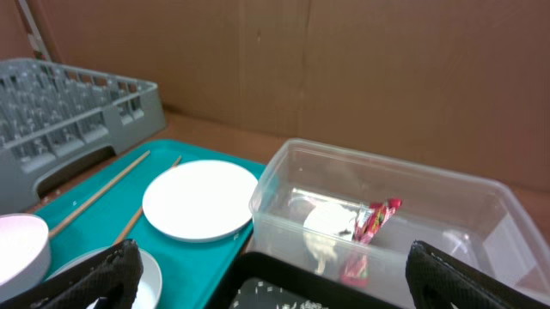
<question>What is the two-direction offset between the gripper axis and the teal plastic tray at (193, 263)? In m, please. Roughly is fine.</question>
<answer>0.10 m left, then 0.21 m down</answer>
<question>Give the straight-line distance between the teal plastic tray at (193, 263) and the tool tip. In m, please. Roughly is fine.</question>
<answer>0.31 m</answer>
